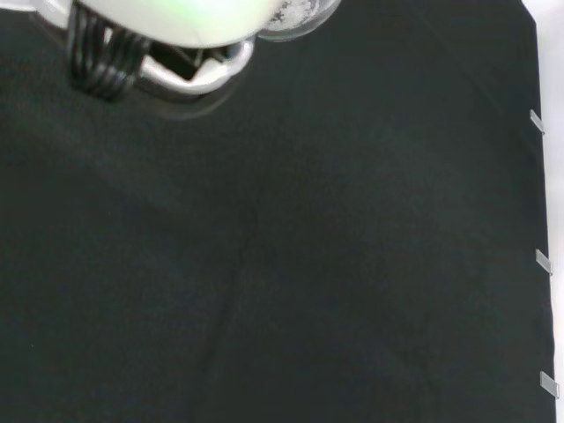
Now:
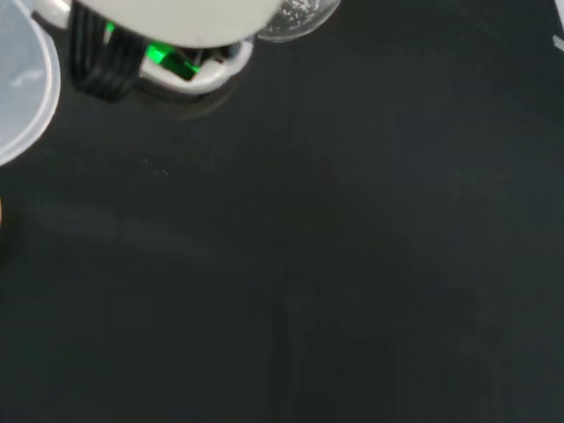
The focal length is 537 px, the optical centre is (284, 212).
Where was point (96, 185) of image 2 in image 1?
[85, 97]
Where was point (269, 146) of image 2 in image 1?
[260, 119]
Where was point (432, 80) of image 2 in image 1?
[419, 112]
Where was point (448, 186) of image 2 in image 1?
[410, 212]
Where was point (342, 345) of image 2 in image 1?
[281, 329]
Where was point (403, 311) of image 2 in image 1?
[343, 314]
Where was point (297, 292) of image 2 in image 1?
[252, 265]
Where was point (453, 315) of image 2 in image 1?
[386, 331]
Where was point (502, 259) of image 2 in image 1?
[441, 294]
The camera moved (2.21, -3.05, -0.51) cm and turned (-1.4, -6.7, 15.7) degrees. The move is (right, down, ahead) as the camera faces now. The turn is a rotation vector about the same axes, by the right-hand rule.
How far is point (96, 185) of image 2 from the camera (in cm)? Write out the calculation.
Same point in image 1: (85, 97)
Lens distortion: small
Corrected for the turn = (85, 97) rotated by (1.4, 6.7, -15.7) degrees = (128, 136)
Parallax in y = 136 - 185 = -49 px
Pixels from centre = 136 - 212 = -76 px
Depth = (focal length * move down - pixels from centre * move ahead) / parallax = (537 * (-3.05) - (-76) * (-0.51)) / (-49) = (-1637.85 - 38.76) / (-49) = -1676.61 / (-49) = 34.2 cm
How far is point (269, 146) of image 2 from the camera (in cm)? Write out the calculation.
Same point in image 1: (260, 119)
Lens distortion: small
Corrected for the turn = (260, 119) rotated by (1.4, 6.7, -15.7) degrees = (296, 107)
Parallax in y = 107 - 146 = -39 px
Pixels from centre = 107 - 212 = -105 px
Depth = (focal length * move down - pixels from centre * move ahead) / parallax = (537 * (-3.05) - (-105) * (-0.51)) / (-39) = (-1637.85 - 53.55) / (-39) = -1691.4 / (-39) = 43.4 cm
